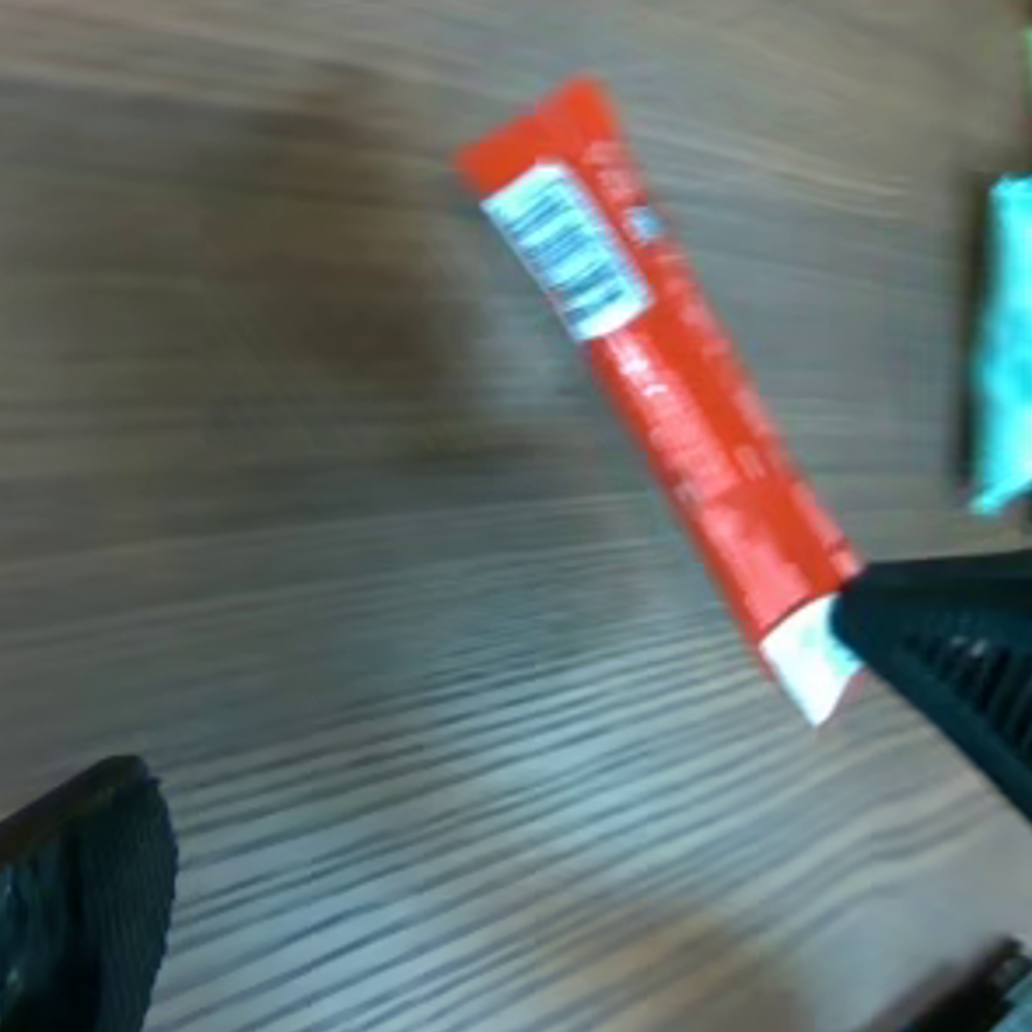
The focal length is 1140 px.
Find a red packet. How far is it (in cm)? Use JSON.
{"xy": [550, 169], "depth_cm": 21.3}
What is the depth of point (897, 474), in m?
0.398
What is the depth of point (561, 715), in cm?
29.5
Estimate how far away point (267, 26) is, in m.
0.204
